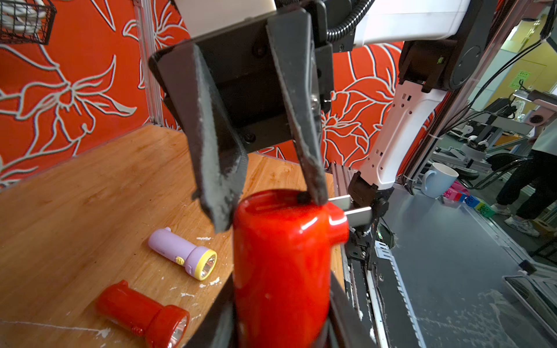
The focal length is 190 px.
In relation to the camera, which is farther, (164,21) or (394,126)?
(164,21)

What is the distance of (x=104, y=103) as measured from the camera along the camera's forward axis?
22.81 inches

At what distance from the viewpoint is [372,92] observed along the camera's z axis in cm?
65.2

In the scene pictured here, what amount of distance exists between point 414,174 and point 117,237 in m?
0.879

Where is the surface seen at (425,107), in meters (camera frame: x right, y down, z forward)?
(0.247, -0.097, 0.335)

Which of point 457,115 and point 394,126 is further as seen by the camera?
point 457,115

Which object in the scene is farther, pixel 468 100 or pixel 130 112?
pixel 130 112

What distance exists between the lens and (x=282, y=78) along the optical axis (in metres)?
0.080

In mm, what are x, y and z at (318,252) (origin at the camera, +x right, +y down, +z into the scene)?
(12, 25, 63)

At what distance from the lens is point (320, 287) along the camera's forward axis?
0.065 metres

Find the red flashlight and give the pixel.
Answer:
(280, 264)

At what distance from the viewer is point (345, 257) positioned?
1.426ft

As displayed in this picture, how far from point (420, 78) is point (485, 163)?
1.083m

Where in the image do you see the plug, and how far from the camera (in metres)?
(337, 224), 0.068 metres

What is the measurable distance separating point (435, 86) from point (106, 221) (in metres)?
0.638

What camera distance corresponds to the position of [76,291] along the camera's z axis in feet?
0.944

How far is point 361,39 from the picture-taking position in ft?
0.740

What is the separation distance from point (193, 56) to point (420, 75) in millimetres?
376

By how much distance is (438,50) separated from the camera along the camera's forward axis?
29.4 centimetres
